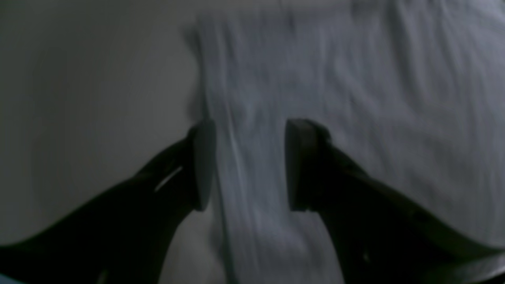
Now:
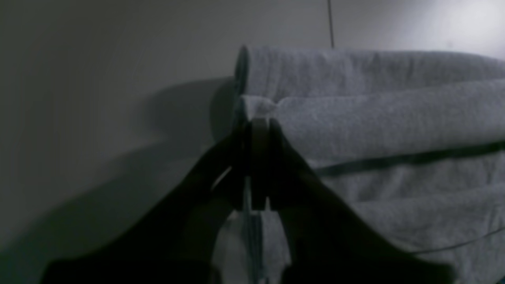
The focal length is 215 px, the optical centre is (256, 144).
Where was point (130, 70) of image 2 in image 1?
[163, 131]
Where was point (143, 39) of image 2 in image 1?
[172, 112]
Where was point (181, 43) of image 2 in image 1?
[195, 113]
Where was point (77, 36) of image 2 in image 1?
[135, 114]
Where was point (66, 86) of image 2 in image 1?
[125, 142]
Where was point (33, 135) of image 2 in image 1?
[102, 172]
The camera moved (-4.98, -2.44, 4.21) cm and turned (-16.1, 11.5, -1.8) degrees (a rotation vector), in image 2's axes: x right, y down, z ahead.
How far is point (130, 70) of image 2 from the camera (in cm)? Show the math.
Same point in image 1: (163, 131)
Lens distortion: small
With the camera's turn undone = (163, 131) rotated by (16.1, -11.5, 1.8) degrees = (99, 57)
Parallax in x = 99 − 130 = -31 px
Pixels from centre = 99 − 256 = -157 px
Depth = (focal length × move right − pixels from centre × move ahead) / parallax = (215 × (-4.98) − (-157) × 4.21) / (-31) = (-1070.7 − (-660.97)) / (-31) = -409.73 / (-31) = 13.2 cm
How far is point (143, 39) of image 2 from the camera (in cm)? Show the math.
Same point in image 1: (172, 112)
Lens distortion: small
With the camera's turn undone = (172, 112) rotated by (16.1, -11.5, 1.8) degrees = (108, 33)
Parallax in x = 108 − 143 = -35 px
Pixels from centre = 108 − 256 = -148 px
Depth = (focal length × move right − pixels from centre × move ahead) / parallax = (215 × (-4.98) − (-148) × 4.21) / (-35) = (-1070.7 − (-623.08)) / (-35) = -447.62 / (-35) = 12.8 cm
